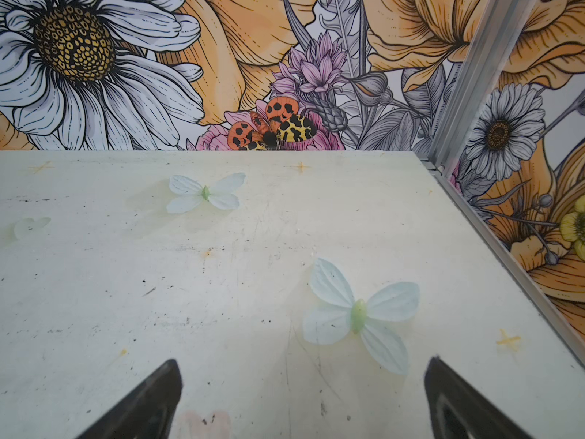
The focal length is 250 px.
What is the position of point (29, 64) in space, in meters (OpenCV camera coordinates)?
(-0.363, -0.201, 0.367)

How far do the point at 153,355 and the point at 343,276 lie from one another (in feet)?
0.555

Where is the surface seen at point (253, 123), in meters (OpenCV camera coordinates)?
(-0.065, -0.150, 0.425)

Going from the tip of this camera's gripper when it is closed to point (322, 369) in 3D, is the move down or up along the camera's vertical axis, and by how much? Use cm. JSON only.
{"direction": "down", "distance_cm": 5.0}

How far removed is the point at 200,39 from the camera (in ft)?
1.155

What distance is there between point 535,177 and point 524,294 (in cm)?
15.5

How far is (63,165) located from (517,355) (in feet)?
1.900

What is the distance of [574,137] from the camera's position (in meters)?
0.253

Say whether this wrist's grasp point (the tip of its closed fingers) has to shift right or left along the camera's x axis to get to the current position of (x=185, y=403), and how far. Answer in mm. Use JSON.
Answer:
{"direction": "left", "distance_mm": 75}

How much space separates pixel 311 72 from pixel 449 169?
0.965 feet

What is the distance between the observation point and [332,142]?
45.0 centimetres

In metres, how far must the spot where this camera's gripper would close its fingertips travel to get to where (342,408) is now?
0.099

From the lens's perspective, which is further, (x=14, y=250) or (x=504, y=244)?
(x=504, y=244)

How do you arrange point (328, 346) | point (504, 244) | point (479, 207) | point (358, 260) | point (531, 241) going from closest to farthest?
point (328, 346), point (358, 260), point (531, 241), point (504, 244), point (479, 207)

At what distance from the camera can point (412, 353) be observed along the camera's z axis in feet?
0.608

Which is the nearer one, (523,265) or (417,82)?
(523,265)

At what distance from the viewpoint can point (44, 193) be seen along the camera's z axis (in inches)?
13.00

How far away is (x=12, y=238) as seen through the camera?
10.76 inches

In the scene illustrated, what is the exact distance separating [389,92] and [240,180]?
0.274 metres

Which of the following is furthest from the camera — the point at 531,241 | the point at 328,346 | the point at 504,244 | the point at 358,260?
the point at 504,244

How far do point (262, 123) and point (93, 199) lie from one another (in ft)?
0.849

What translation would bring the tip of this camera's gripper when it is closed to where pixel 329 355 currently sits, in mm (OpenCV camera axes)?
(26, 44, 93)

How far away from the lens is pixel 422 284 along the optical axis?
0.760 ft

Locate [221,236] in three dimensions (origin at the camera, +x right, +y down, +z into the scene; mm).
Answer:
(-78, 18, 276)

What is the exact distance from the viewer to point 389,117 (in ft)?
1.388

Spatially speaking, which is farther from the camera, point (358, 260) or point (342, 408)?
point (358, 260)

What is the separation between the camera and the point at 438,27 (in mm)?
348
